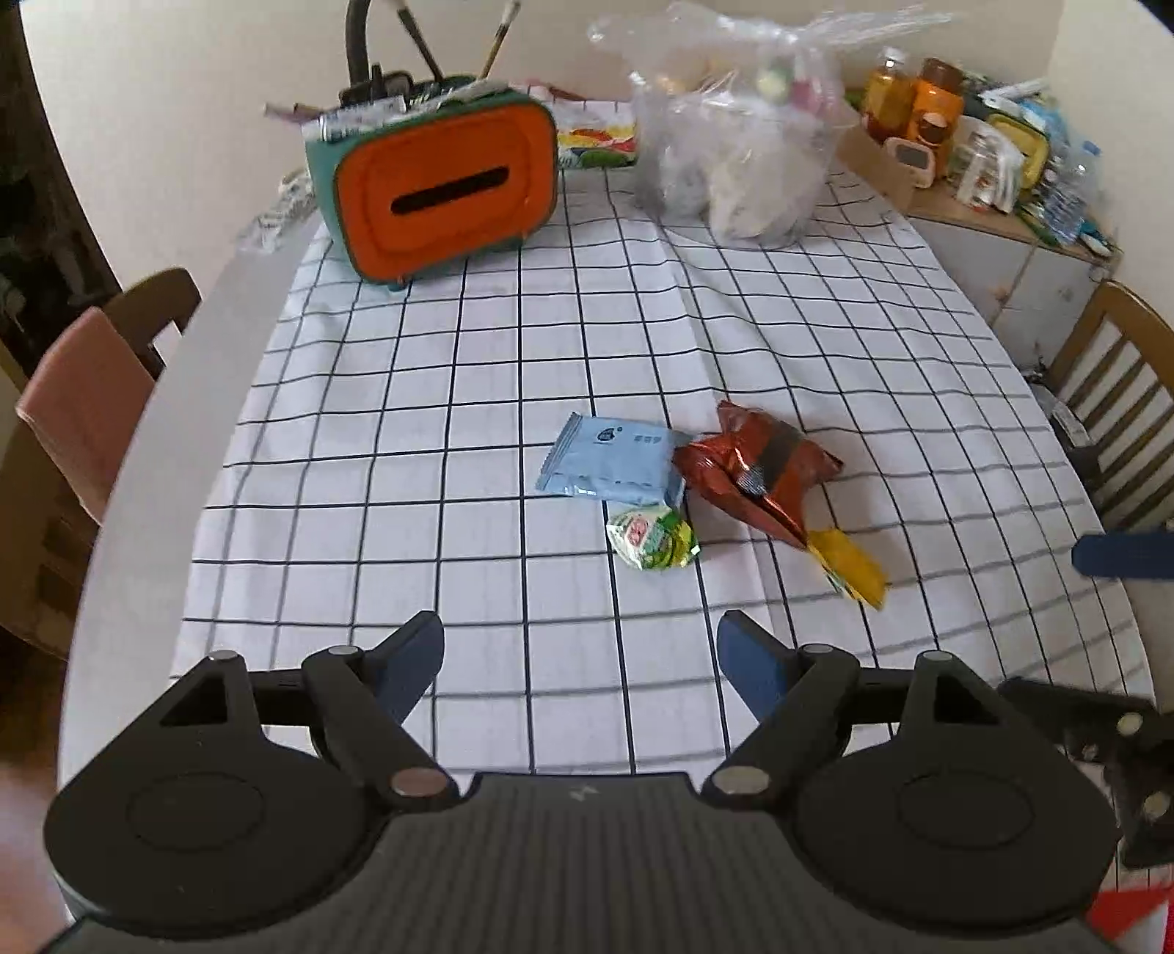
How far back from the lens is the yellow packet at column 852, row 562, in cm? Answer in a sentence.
The yellow packet at column 852, row 562 has a depth from the camera of 26.2 centimetres.
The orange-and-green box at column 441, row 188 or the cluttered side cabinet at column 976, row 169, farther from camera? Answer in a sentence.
Of the orange-and-green box at column 441, row 188 and the cluttered side cabinet at column 976, row 169, the one sitting further away is the cluttered side cabinet.
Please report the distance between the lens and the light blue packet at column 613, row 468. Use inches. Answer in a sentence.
Looking through the camera, the light blue packet at column 613, row 468 is about 12.3 inches away.
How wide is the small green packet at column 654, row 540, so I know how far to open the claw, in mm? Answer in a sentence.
To grasp the small green packet at column 654, row 540, the gripper must open about 48 millimetres.
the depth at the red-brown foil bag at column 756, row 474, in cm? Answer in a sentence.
From where the picture was taken, the red-brown foil bag at column 756, row 474 is about 26.5 centimetres away.
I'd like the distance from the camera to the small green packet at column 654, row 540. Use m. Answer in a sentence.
Measured from the camera, the small green packet at column 654, row 540 is 0.288 metres away.
